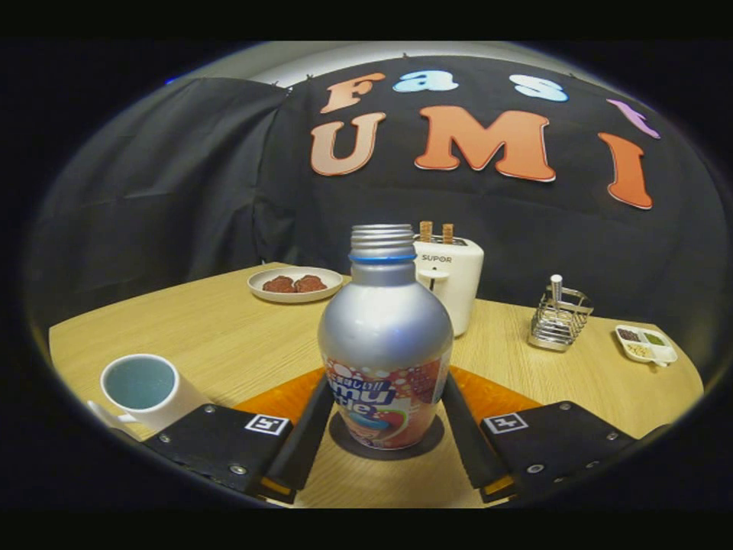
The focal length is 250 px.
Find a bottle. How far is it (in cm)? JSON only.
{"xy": [385, 336], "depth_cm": 9.8}
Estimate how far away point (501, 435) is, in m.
0.07
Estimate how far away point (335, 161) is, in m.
0.80
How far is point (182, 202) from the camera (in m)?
0.64
